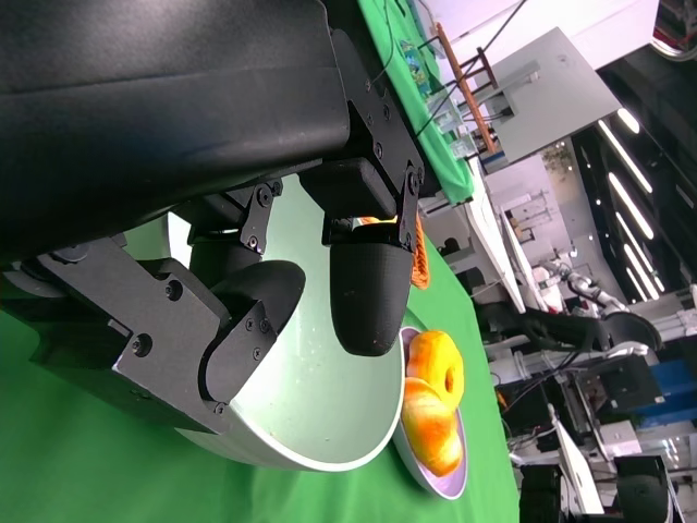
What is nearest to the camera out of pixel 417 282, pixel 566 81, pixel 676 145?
pixel 417 282

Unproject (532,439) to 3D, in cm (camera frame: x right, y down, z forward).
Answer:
(137.6, 138.7, 330.3)

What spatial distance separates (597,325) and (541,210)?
3761mm

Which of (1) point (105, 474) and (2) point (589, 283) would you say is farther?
(2) point (589, 283)

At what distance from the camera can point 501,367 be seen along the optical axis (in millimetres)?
2934

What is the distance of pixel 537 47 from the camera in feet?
5.078

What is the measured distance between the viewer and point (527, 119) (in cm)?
145.2

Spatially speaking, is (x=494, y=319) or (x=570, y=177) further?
(x=570, y=177)

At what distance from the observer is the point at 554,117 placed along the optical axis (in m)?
1.383

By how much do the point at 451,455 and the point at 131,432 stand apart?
0.310 m

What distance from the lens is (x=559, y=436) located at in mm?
1623

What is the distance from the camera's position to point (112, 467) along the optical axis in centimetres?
20.4

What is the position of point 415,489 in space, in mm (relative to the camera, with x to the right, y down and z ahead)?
(63, 242, 449)

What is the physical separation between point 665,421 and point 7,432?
260.96 inches

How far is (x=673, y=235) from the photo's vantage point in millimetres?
5232

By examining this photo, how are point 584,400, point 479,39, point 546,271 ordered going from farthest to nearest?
point 584,400, point 546,271, point 479,39

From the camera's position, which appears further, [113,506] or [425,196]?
[425,196]

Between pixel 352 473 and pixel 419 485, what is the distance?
5.23 inches

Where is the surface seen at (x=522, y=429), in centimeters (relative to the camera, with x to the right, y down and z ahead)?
(128.7, 129.7, 327.4)

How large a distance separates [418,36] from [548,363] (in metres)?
2.241

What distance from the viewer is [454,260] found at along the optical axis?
151.5 centimetres

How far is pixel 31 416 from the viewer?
18.3cm

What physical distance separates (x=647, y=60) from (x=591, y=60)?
3.844 meters
